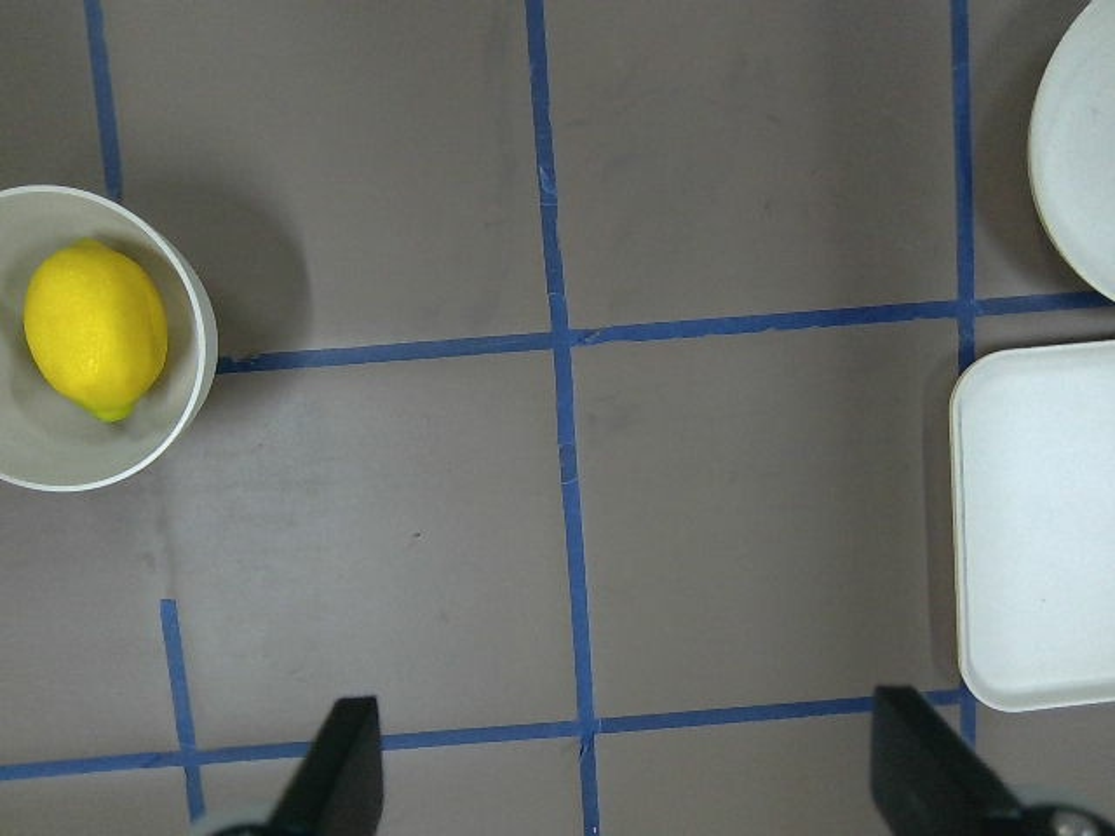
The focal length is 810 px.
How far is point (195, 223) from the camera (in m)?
0.461
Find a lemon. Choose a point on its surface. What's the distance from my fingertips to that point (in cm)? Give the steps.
Where the fingertips would meet: at (620, 709), depth ≈ 16.0 cm
Lemon: at (94, 317), depth ≈ 41.5 cm
Forward = object depth - fingertip depth = 41.5 - 16.0 = 25.5 cm
Right of the fingertips ≈ -25.1 cm
Down from the fingertips ≈ -10.9 cm
Distance = sqrt(forward^2 + right^2 + down^2) = sqrt(25.5^2 + (-25.1)^2 + (-10.9)^2) = 37.4 cm
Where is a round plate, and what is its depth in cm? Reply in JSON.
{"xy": [1074, 108], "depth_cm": 45.4}
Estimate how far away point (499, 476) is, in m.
0.480
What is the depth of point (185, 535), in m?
0.483
